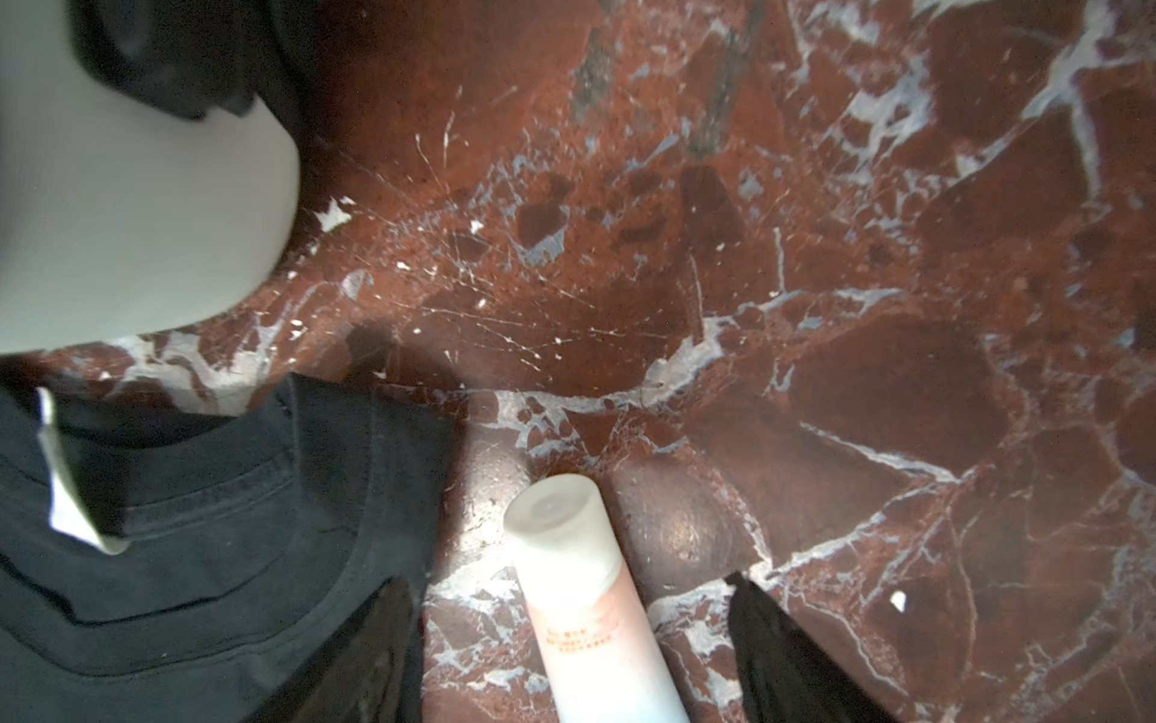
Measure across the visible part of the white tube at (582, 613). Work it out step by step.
Physical size ≈ 3.5 cm
Endpoints: (534, 632), (636, 592)
Apparent size = √((636 − 534)² + (632 − 592)²) = 110 px
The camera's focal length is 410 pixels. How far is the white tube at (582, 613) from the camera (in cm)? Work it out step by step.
Depth = focal length × physical size / apparent size = 410 × 3.5 / 110 = 13.0 cm
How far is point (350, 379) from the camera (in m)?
0.153
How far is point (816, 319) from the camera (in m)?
0.140
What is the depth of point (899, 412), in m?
0.142
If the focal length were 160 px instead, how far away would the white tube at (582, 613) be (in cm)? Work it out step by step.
Depth = focal length × physical size / apparent size = 160 × 3.5 / 110 = 5.1 cm
